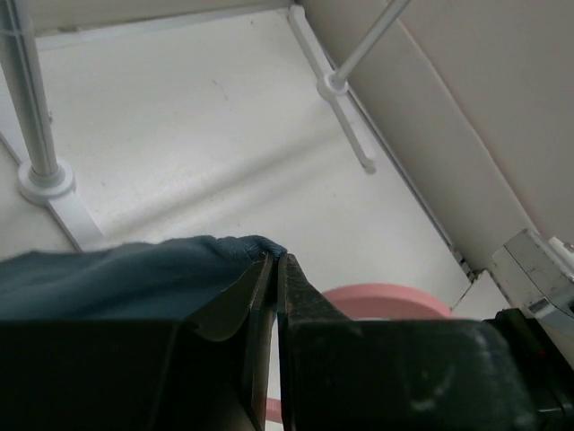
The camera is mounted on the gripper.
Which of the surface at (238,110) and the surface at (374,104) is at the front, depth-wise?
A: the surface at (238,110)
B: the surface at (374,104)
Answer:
A
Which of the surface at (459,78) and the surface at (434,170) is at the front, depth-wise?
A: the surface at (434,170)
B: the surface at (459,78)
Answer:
B
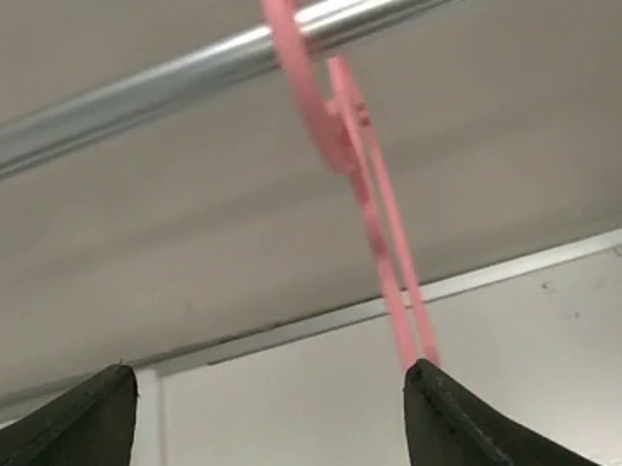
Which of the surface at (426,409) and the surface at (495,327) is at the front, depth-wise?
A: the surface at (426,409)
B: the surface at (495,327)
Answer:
A
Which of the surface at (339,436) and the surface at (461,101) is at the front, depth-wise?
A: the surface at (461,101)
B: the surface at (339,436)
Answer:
A
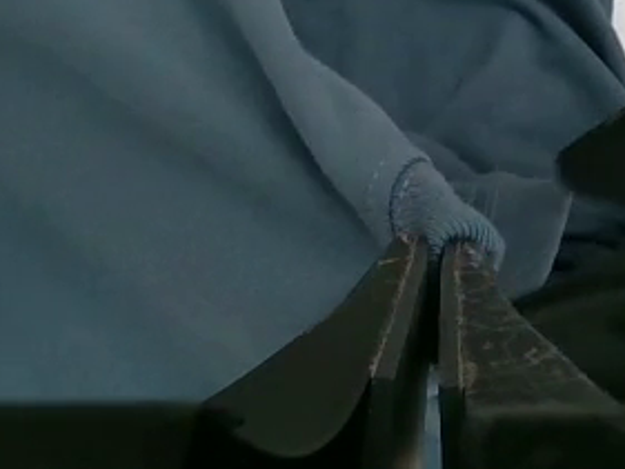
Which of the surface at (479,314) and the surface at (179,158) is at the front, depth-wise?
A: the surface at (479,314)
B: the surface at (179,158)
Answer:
A
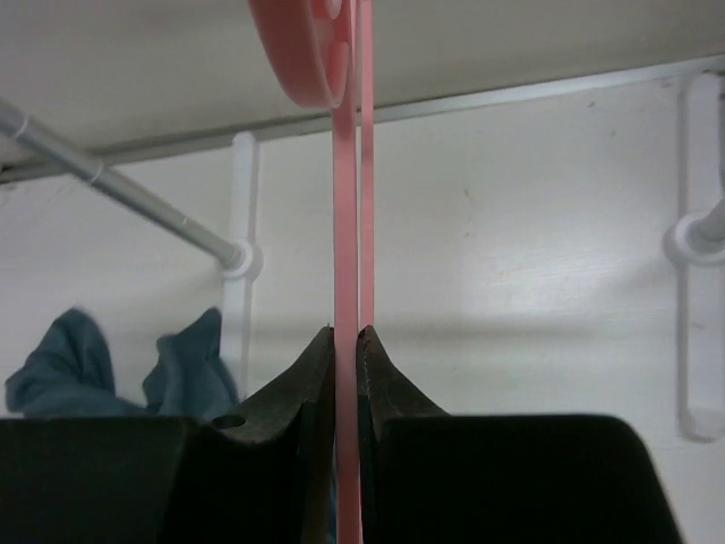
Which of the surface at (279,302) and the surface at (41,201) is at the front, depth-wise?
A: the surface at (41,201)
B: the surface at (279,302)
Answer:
B
